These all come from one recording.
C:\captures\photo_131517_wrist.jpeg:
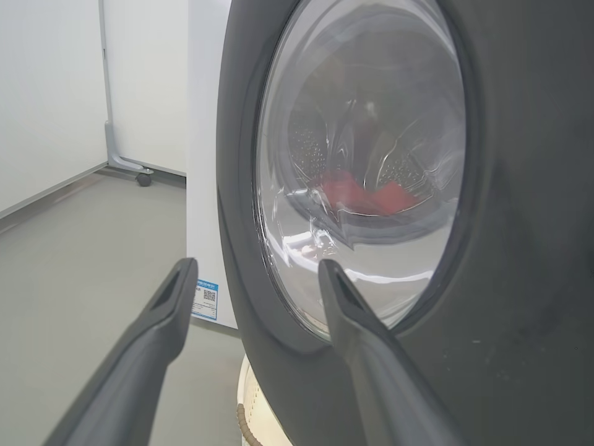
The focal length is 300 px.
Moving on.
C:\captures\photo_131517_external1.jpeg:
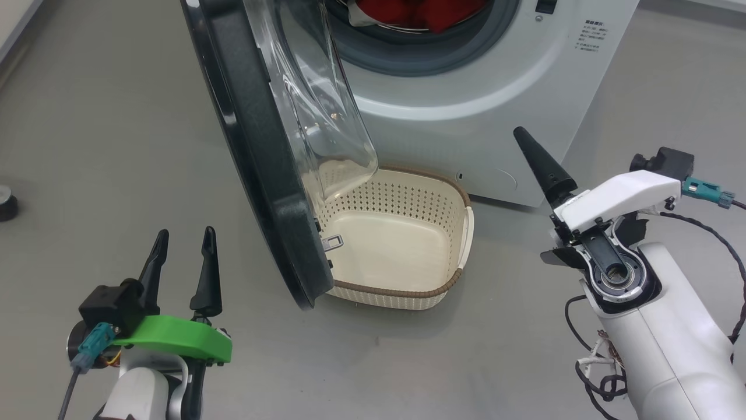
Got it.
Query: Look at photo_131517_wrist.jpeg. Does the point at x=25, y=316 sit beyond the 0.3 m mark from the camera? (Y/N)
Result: Y
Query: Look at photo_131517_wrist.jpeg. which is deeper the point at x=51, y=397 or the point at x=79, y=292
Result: The point at x=79, y=292
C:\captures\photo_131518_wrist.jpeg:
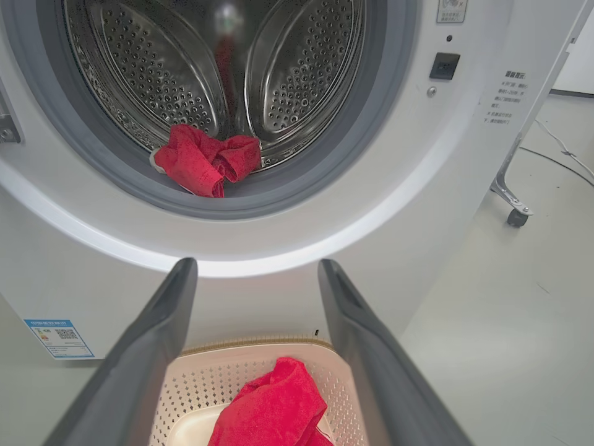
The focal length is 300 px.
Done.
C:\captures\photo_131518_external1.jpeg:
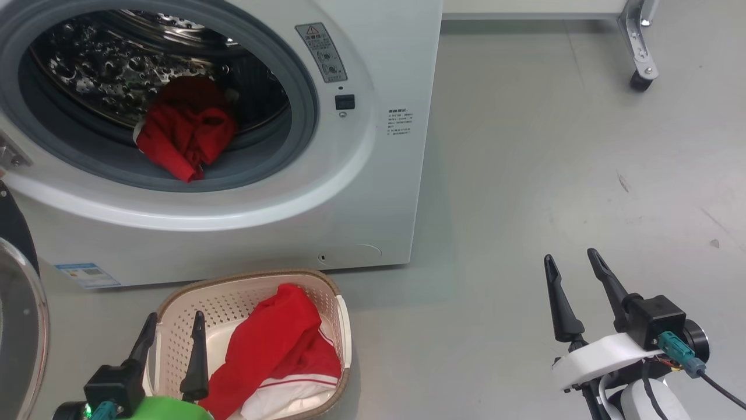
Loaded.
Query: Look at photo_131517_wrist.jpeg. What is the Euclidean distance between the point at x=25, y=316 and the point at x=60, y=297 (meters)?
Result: 0.069 m
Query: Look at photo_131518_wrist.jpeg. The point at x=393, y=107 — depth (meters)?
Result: 0.281 m
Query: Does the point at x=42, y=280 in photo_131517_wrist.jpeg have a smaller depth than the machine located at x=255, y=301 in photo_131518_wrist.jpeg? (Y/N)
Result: N
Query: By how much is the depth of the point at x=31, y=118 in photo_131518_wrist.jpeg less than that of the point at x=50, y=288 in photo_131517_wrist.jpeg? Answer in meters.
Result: 0.355 m
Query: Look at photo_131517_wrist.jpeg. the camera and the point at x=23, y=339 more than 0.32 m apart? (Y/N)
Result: Y
